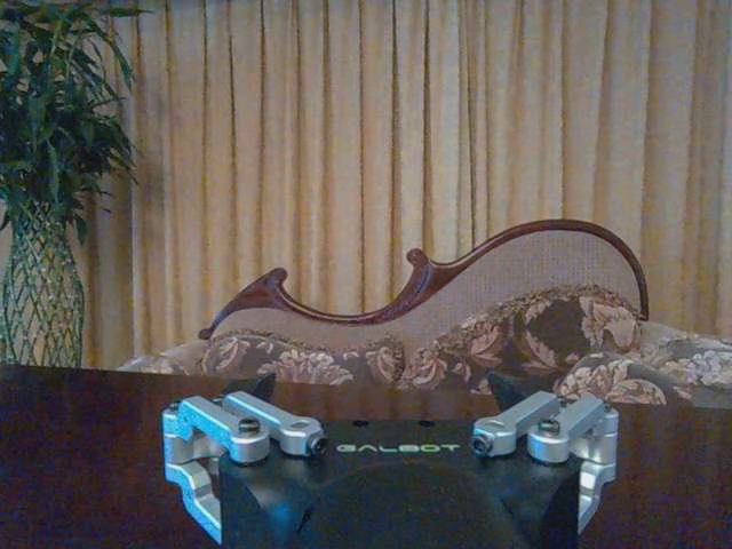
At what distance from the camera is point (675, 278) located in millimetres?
2025

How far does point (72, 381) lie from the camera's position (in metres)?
0.580

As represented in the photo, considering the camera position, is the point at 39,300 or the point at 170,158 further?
the point at 170,158

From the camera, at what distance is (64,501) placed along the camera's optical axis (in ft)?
1.027

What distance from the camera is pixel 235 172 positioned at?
240.1 centimetres

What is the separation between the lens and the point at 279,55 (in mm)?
2302

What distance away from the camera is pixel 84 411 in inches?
18.92

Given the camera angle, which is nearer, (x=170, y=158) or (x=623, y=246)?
(x=623, y=246)

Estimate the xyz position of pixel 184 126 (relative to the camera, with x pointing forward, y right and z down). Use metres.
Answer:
(2.427, -0.960, -0.823)

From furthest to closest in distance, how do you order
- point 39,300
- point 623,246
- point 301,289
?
point 301,289, point 39,300, point 623,246

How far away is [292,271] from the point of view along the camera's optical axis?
2.338m

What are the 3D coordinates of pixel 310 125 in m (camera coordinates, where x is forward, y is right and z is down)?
(2.282, -0.258, -0.777)

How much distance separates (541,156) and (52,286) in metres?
2.268

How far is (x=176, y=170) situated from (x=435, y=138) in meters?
1.405

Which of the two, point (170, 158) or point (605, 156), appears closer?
point (605, 156)

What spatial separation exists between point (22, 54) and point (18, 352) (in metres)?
1.222

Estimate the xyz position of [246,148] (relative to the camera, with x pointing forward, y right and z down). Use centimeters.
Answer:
(237.1, -60.7, -68.6)

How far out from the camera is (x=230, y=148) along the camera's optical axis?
2.389m

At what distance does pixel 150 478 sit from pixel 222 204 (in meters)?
2.236

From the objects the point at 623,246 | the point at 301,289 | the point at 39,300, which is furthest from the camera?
the point at 301,289

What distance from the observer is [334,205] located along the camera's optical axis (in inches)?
90.08

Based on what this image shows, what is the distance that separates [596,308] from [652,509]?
1144 millimetres

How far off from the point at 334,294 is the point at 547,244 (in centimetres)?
110.7
